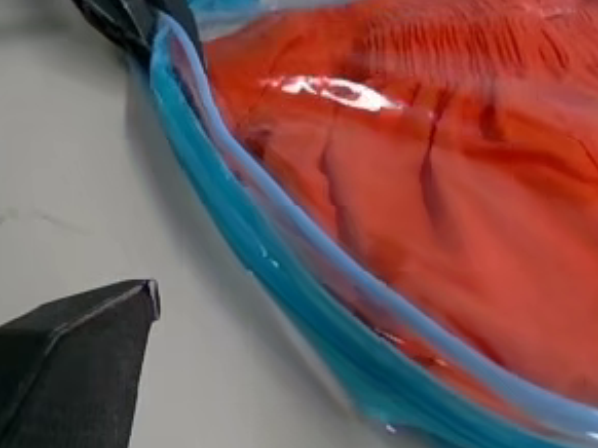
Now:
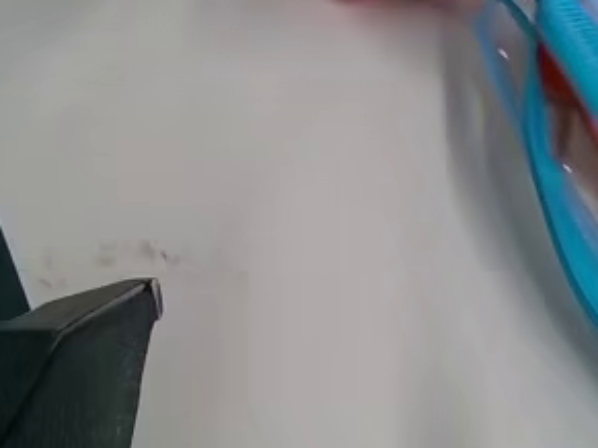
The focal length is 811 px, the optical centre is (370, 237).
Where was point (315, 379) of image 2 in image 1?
[153, 332]
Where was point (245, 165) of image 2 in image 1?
[77, 166]
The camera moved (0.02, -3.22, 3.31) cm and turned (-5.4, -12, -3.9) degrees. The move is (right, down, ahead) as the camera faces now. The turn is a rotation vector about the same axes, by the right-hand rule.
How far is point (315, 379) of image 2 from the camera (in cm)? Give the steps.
Match in image 1: (153, 332)
Lens distortion: small
With the camera's turn undone = (153, 332) rotated by (5.4, 12, 3.9) degrees = (325, 244)
Parallax in y = 244 - 379 = -135 px
Pixels from centre = 244 - 237 = 7 px
Depth = (focal length · move down - pixels from centre · move ahead) / parallax = (811 · (-3.22) - 7 · 3.31) / (-135) = (-2611.42 - 23.17) / (-135) = -2634.59 / (-135) = 19.5 cm
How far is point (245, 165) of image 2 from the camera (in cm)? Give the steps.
Match in image 1: (77, 166)
Lens distortion: small
With the camera's turn undone = (77, 166) rotated by (5.4, 12, 3.9) degrees = (263, 80)
Parallax in y = 80 - 165 = -85 px
Pixels from centre = 80 - 237 = -157 px
Depth = (focal length · move down - pixels from centre · move ahead) / parallax = (811 · (-3.22) - (-157) · 3.31) / (-85) = (-2611.42 - (-519.67)) / (-85) = -2091.75 / (-85) = 24.6 cm
